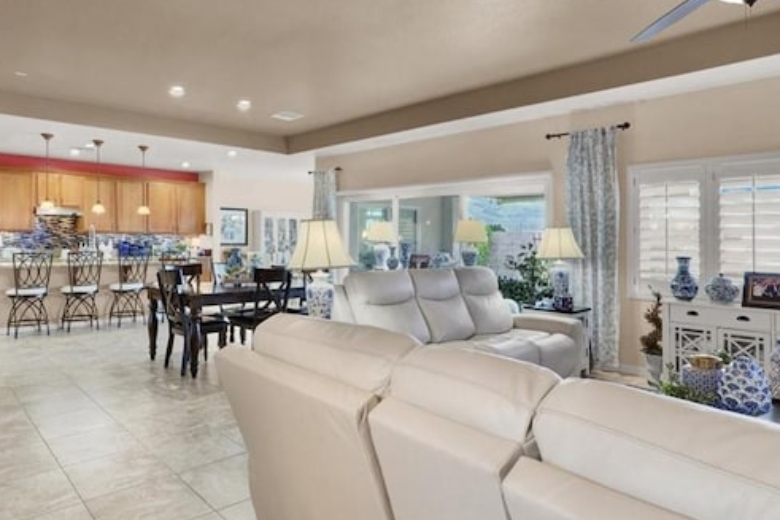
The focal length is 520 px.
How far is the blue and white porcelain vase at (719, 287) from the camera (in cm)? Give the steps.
Endpoints: (704, 289), (739, 289)
True size: about 27.0 cm
Size in the image = 739 - 704 = 35 px
Depth = focal length * true size / size in the image = 520 * 27.0 / 35 = 401.1 cm
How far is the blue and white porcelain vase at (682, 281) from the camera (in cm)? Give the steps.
Endpoints: (689, 257), (679, 300)
True size: about 36.0 cm
Size in the image = sqrt((689 - 679)^2 + (300 - 257)^2) = 44 px
Depth = focal length * true size / size in the image = 520 * 36.0 / 44 = 425.5 cm
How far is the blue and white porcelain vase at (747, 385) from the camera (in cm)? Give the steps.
Endpoints: (744, 355), (744, 415)
True size: about 25.0 cm
Size in the image = 415 - 355 = 60 px
Depth = focal length * true size / size in the image = 520 * 25.0 / 60 = 216.7 cm
